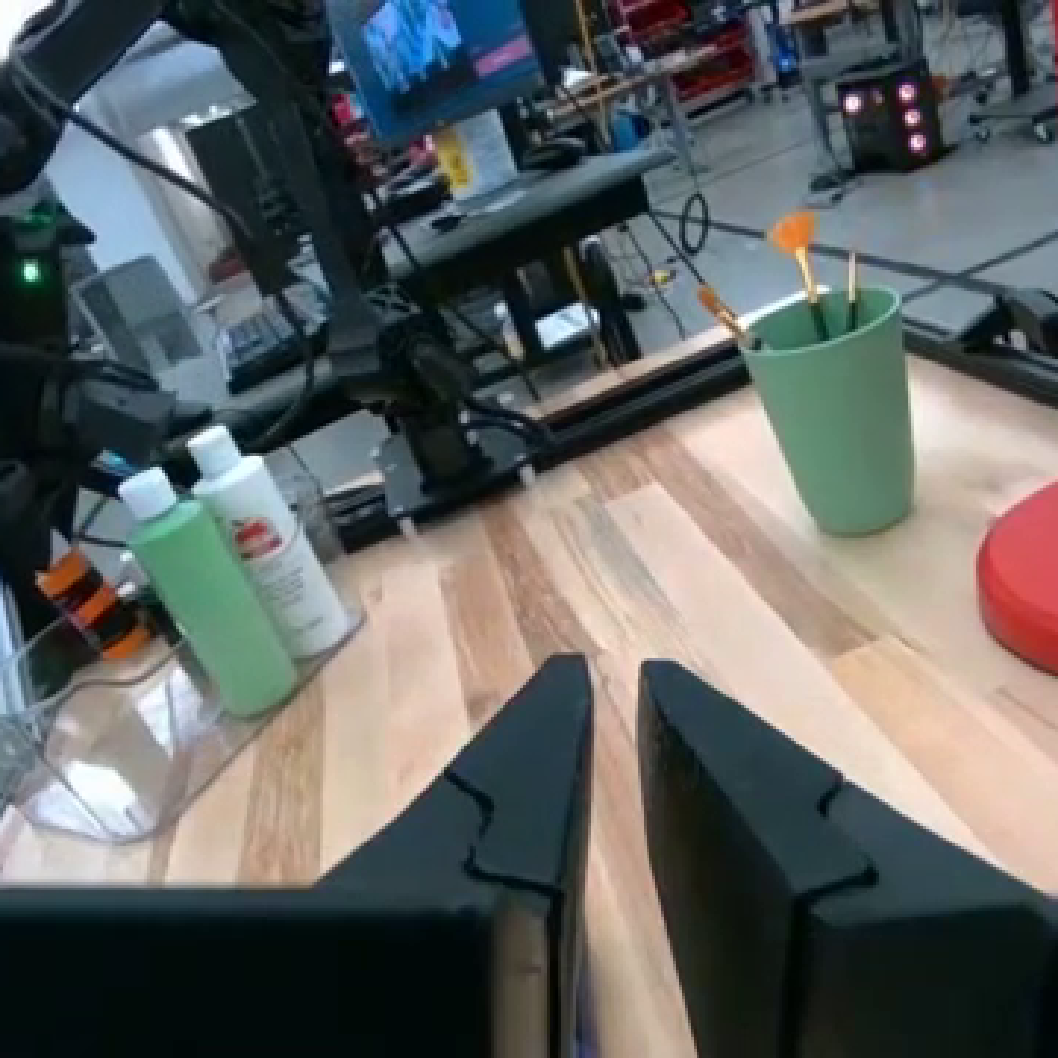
Measured across, the larger green bottle located at (189, 562) comes to 50 millimeters.
In the real world, the longest dimension of the larger green bottle located at (189, 562) is about 167 millimeters.
